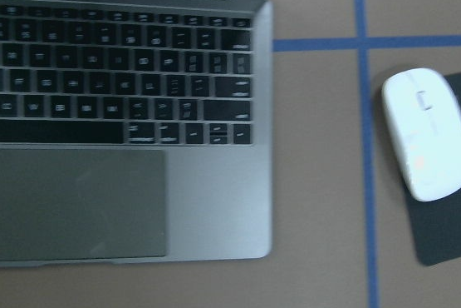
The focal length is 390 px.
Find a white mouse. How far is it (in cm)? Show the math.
Pixel: (428, 129)
Edges: (409, 70), (448, 195)
Size in the image = √((448 - 409)² + (195 - 70)²) = 131 px
Actual size ≈ 11.3 cm
Depth = focal length · actual size / size in the image = 390 · 11.3 / 131 = 33.6 cm
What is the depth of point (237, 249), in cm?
31.6
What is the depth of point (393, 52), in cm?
33.5
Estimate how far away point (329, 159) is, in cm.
33.1
